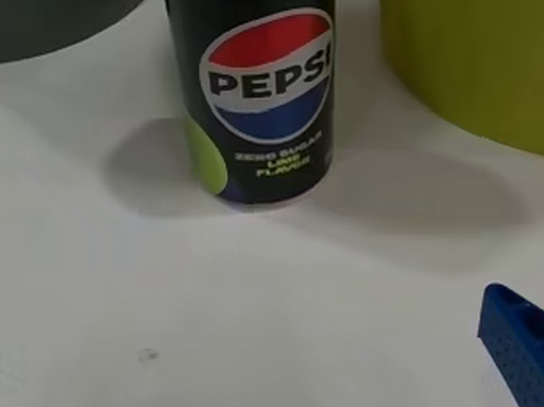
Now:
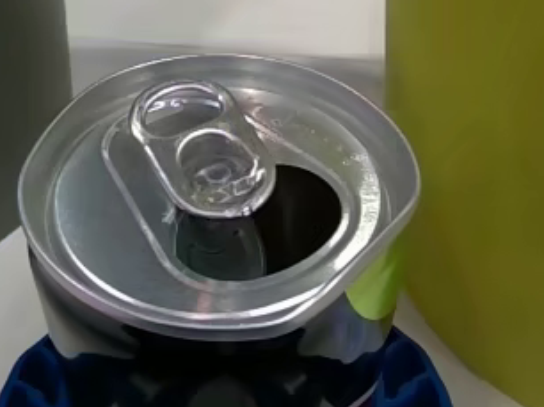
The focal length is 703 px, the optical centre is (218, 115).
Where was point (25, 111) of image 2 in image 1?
out of view
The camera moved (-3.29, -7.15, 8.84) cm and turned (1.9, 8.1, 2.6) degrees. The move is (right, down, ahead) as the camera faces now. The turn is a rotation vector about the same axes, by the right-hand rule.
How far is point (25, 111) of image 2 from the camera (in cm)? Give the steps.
Match in image 1: out of view, so can't triangulate
Estimated depth ≈ 23.9 cm
